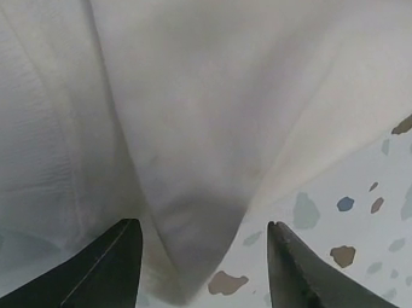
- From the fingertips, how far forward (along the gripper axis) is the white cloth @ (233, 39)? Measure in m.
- 0.034 m or so.
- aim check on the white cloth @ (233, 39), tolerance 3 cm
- no
